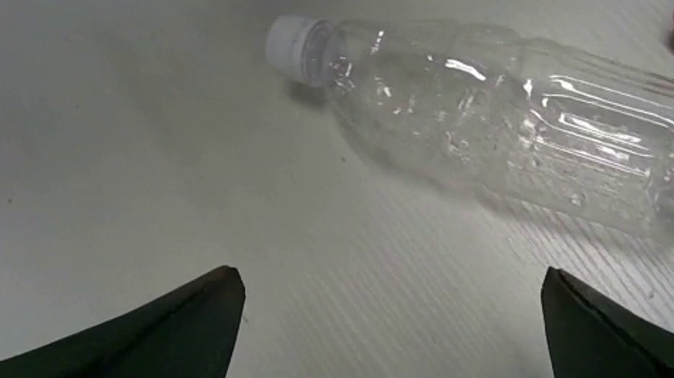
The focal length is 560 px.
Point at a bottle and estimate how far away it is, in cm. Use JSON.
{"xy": [469, 108], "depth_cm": 28.0}
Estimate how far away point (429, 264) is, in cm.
27.3
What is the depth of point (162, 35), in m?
0.327
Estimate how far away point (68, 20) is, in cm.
34.5
